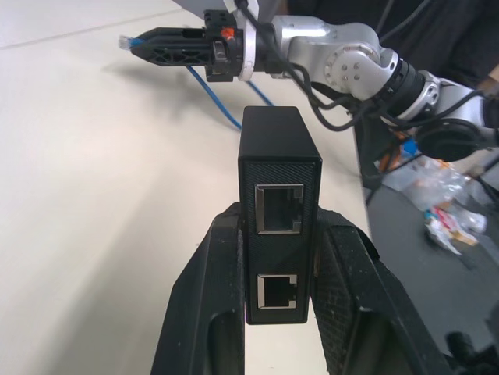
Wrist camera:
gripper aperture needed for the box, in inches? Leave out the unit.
0.7
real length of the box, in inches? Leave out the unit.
2.7
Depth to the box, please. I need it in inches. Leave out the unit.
3.0
